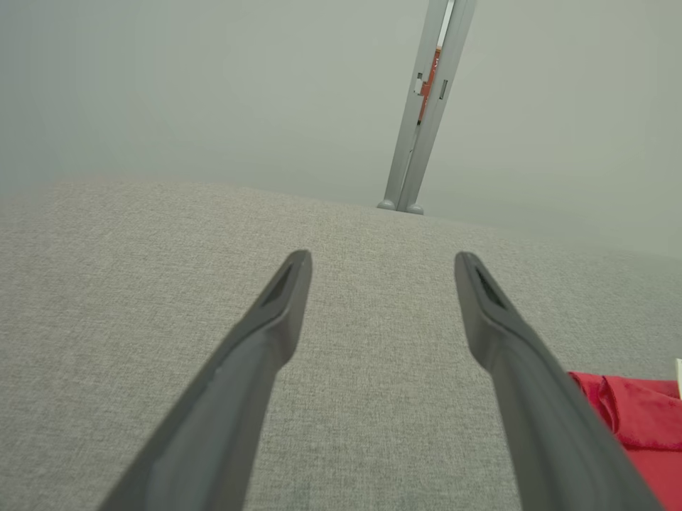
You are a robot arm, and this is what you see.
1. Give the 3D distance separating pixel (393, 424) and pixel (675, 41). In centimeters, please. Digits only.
87.4
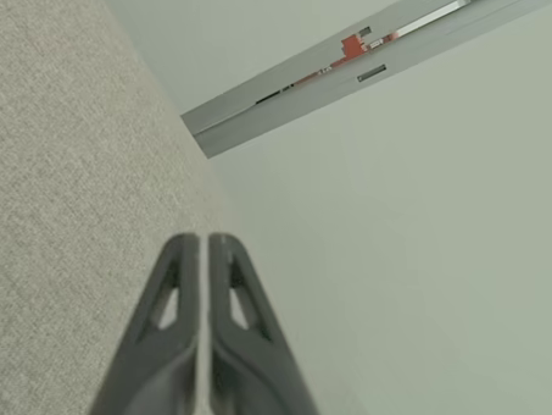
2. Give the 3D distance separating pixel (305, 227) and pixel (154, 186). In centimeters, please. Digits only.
54.1
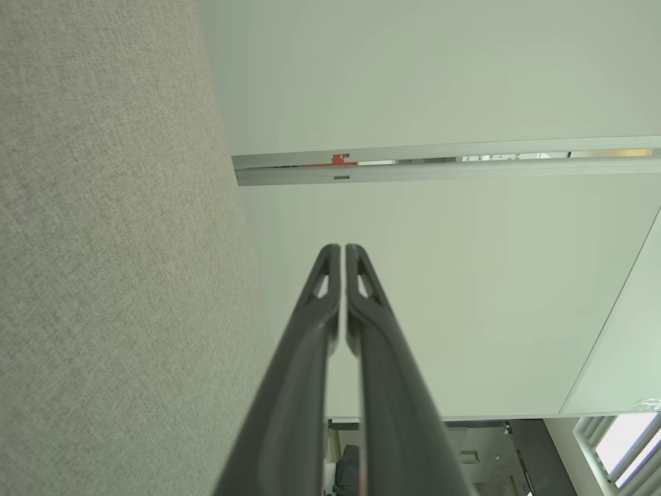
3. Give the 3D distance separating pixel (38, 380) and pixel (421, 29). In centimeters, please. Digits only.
68.9
